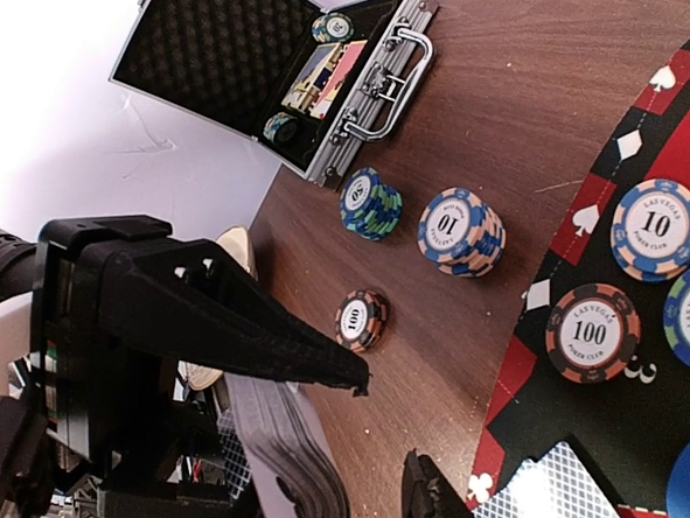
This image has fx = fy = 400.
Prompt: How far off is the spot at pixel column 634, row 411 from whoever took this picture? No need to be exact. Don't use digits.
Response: one hundred fifteen millimetres

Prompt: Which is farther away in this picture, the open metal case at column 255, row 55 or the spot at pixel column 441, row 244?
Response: the open metal case at column 255, row 55

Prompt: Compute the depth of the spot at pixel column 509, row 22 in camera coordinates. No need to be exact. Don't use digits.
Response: two hundred thirty millimetres

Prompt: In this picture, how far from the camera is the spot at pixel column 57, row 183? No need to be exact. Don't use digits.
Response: four hundred twenty-one millimetres

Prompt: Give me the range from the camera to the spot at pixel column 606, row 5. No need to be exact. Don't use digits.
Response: one hundred sixty-seven millimetres

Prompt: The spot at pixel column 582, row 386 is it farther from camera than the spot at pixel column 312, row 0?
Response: nope

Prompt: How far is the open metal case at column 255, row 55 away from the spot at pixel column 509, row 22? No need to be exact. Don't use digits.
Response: three hundred thirty millimetres

